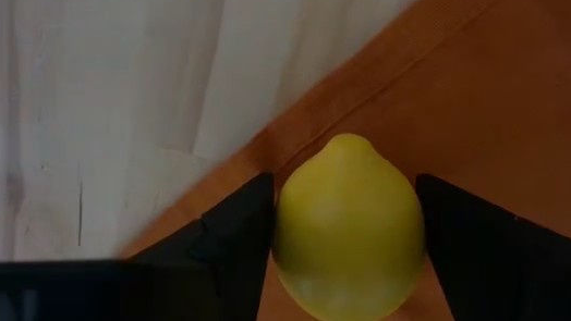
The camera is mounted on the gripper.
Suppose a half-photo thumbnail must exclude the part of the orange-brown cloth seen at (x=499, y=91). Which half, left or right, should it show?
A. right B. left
B.
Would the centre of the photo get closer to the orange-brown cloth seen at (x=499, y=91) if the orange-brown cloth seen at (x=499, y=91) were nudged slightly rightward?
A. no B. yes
A.
